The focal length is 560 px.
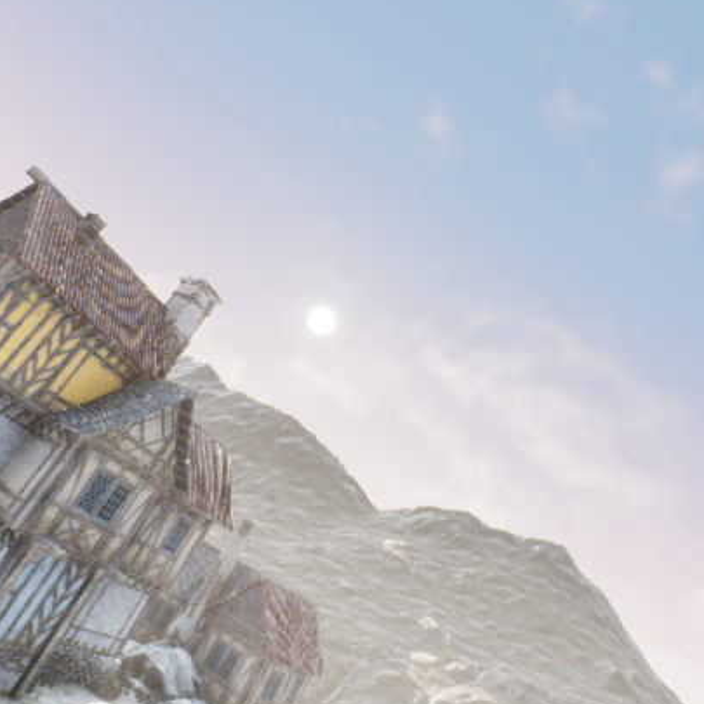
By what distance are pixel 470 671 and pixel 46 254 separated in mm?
76717

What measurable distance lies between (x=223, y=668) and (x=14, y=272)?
21.9 metres

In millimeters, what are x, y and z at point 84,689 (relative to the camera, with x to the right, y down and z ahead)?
(-9535, 12019, 20221)

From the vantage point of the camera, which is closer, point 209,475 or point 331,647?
point 209,475

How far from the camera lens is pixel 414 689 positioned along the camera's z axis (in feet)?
210

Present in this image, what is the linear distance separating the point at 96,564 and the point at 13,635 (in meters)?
2.73

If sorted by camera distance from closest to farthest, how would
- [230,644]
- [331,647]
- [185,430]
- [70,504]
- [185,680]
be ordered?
[70,504]
[185,430]
[185,680]
[230,644]
[331,647]

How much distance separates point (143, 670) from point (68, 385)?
46.3 feet

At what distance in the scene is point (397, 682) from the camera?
63.2 meters

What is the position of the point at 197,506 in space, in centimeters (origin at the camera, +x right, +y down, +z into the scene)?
(-615, 615, 2234)

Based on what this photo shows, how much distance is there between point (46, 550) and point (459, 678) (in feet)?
230

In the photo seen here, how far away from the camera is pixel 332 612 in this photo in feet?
248

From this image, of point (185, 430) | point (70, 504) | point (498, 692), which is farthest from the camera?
point (498, 692)

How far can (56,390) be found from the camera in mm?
17669

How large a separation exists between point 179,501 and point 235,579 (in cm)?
1259

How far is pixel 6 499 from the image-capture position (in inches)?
652

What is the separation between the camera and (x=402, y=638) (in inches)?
3066

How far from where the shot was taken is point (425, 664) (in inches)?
2834

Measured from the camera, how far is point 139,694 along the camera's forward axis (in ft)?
73.5

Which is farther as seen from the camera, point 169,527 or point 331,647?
point 331,647

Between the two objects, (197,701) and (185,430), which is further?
(197,701)

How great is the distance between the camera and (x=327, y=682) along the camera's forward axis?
58.8 metres

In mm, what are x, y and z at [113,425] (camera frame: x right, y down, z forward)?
(-7220, 2216, 17013)
